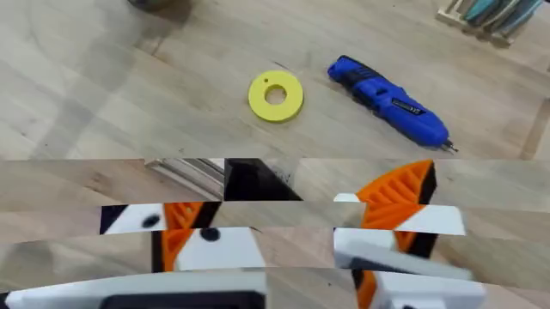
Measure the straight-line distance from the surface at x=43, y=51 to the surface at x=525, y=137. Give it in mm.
Roughly 840 millimeters.
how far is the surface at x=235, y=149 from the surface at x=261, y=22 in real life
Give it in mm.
Roughly 240 millimeters.
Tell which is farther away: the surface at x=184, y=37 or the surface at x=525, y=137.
The surface at x=184, y=37.
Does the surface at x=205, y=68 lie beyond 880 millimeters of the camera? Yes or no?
No.
